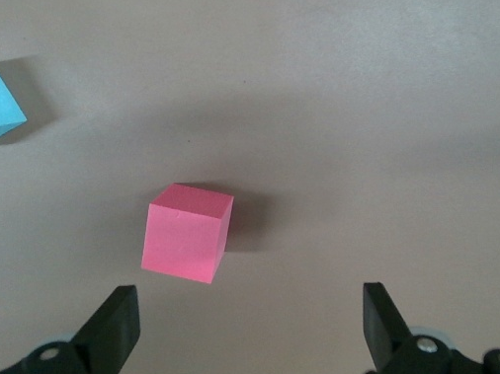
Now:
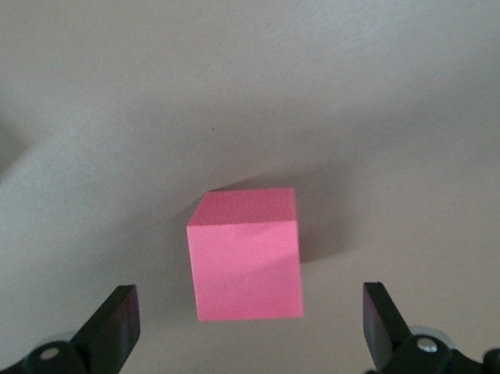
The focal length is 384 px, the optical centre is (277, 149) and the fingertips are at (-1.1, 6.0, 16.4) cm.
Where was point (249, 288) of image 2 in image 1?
[180, 255]
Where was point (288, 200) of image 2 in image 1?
[224, 204]
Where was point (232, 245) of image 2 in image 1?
[176, 224]
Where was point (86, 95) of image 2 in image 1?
[107, 94]
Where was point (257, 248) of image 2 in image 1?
[192, 230]
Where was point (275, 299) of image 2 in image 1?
[195, 267]
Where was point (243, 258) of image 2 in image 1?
[181, 234]
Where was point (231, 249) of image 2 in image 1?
[175, 226]
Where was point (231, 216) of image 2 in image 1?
[181, 205]
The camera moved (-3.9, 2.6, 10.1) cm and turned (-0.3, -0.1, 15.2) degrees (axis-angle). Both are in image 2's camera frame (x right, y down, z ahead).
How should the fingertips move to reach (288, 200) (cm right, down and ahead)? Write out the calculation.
In image 1: (224, 204)
Lens distortion: small
With the camera's turn undone = (224, 204) rotated by (0.3, 0.1, -15.2) degrees = (241, 214)
Shift in x = 241 - 288 = -47 px
Pixels from centre = 241 - 277 = -36 px
Depth = (focal length * move right - pixels from centre * move ahead) / shift = (384 * (-3.9) - (-36) * 10.1) / (-47) = (-1497.6 - (-363.6)) / (-47) = -1134 / (-47) = 24.1 cm
Right of the camera = (x - centre x) * depth / focal length = (288 - 277) * 24.1 / 384 = 0.7 cm
Down from the camera = (y - centre y) * depth / focal length = (200 - 149) * 24.1 / 384 = 3.2 cm
Offset = (right, down, depth) - fingertips = (0.7, 3.2, 24.1) - (-1.1, 6.0, 16.4) = (1.8, -2.8, 7.7) cm
Between the fingers? no
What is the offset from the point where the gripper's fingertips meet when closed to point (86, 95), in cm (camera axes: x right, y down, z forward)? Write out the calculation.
In image 1: (107, 94)
Lens distortion: small
With the camera's turn undone = (107, 94) rotated by (0.3, 0.1, -15.2) degrees = (99, 138)
Shift in y = 138 - 95 = 43 px
Pixels from centre = 138 - 149 = -11 px
Depth = (focal length * move down - pixels from centre * move ahead) / shift = (384 * 2.6 - (-11) * 10.1) / 43 = (998.4 - (-111.1)) / 43 = 1109.5 / 43 = 25.8 cm
Right of the camera = (x - centre x) * depth / focal length = (86 - 277) * 25.8 / 384 = -12.8 cm
Down from the camera = (y - centre y) * depth / focal length = (95 - 149) * 25.8 / 384 = -3.6 cm
Offset = (right, down, depth) - fingertips = (-12.8, -3.6, 25.8) - (-1.1, 6.0, 16.4) = (-11.7, -9.6, 9.4) cm
Between the fingers? no
